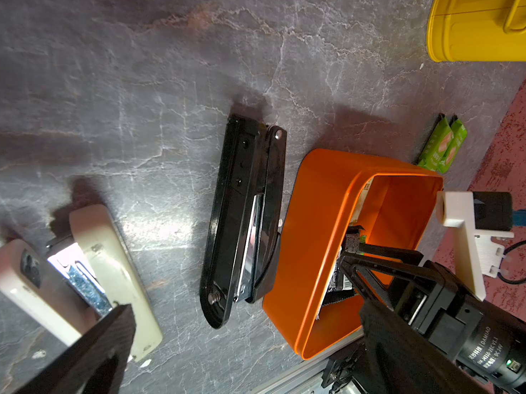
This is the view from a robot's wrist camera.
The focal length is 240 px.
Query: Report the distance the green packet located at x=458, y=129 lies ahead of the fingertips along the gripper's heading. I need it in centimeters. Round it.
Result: 30 centimeters
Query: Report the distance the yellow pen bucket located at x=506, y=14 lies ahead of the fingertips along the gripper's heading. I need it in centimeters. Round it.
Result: 18 centimeters
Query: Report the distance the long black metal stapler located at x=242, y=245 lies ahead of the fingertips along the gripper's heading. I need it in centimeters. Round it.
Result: 7 centimeters
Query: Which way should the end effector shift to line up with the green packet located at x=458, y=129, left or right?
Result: Right
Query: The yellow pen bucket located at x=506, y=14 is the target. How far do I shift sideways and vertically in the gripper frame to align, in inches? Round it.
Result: Right 9 inches / up 4 inches
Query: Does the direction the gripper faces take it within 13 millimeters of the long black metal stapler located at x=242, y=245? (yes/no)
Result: No
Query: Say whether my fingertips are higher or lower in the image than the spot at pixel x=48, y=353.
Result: Higher
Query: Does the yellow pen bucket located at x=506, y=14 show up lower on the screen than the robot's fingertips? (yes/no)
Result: No
